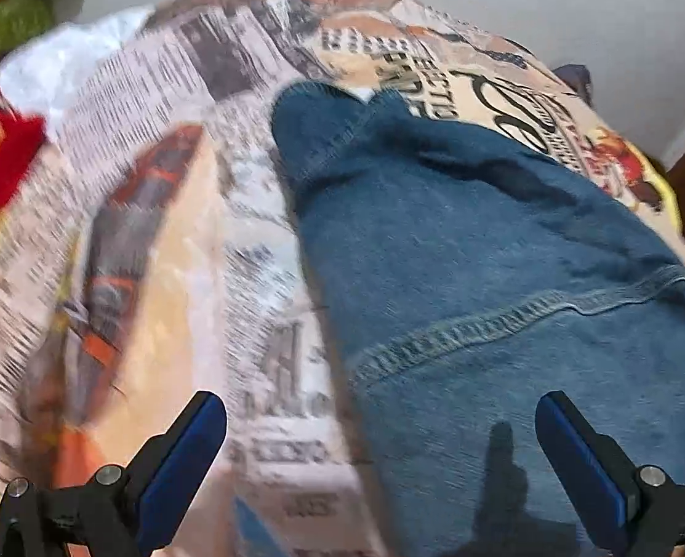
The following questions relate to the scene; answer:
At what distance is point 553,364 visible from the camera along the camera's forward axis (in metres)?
0.14

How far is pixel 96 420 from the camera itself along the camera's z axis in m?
0.19

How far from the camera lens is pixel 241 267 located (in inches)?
10.34

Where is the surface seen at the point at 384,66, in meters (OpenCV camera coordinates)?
(0.043, -0.246, 0.387)

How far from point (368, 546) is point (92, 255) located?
259 millimetres

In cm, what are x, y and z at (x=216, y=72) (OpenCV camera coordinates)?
(-14.8, -23.3, 36.9)

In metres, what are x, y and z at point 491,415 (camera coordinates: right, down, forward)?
(0.060, 0.056, 0.138)

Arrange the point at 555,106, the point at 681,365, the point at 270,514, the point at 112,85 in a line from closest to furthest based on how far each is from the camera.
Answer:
the point at 681,365 < the point at 270,514 < the point at 112,85 < the point at 555,106

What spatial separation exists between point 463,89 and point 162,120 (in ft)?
1.01

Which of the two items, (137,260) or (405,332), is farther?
(137,260)

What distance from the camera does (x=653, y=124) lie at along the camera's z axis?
4.608 feet

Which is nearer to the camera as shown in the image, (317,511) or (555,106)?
(317,511)

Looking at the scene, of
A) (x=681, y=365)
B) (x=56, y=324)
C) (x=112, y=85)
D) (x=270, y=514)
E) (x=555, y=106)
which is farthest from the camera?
(x=555, y=106)

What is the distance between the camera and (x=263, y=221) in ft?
0.88

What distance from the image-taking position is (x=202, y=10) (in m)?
0.39

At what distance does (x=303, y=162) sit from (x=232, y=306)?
106 mm

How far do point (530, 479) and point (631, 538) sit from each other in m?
0.08

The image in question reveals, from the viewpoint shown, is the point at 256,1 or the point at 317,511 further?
the point at 256,1

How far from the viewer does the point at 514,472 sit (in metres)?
0.12

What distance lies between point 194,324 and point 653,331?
27.7 centimetres

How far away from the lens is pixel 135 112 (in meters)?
0.33

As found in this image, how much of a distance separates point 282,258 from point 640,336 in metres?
0.23

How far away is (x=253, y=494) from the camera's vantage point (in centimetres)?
18.9
